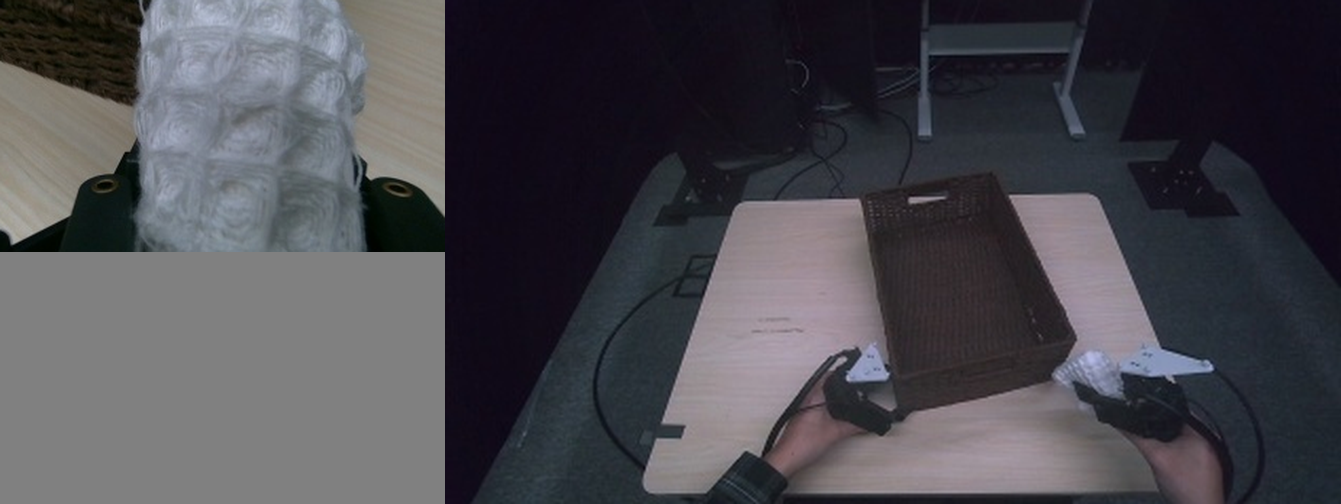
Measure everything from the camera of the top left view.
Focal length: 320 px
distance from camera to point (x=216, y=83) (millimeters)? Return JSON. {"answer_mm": 65}
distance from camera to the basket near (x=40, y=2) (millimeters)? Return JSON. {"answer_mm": 146}
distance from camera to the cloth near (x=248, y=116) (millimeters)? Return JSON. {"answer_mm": 64}
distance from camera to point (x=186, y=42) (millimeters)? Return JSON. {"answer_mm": 68}
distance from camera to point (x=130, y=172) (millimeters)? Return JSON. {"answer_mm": 80}
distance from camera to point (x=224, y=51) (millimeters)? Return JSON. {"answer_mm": 66}
